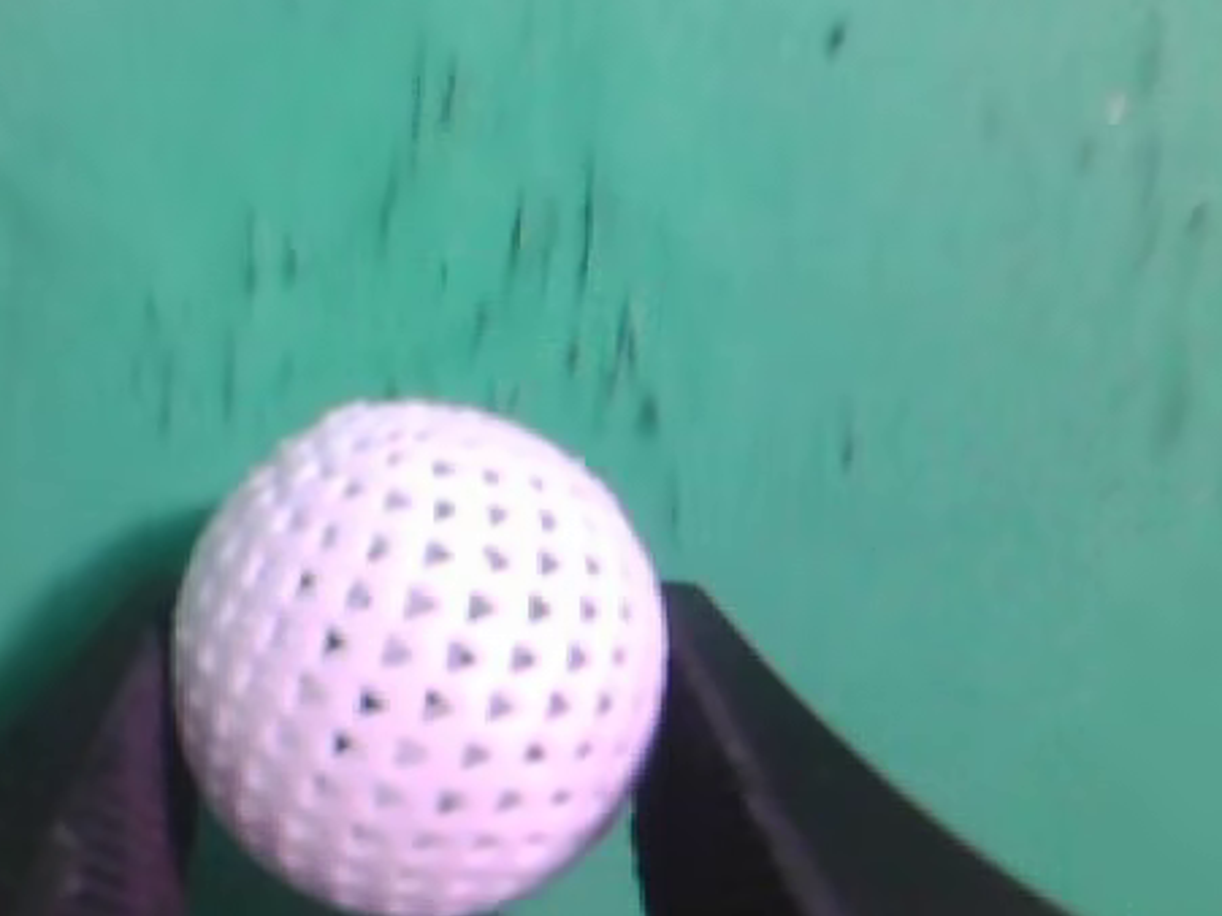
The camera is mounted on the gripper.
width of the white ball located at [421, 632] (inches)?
1.6 in.
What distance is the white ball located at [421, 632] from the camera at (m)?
0.098 m.
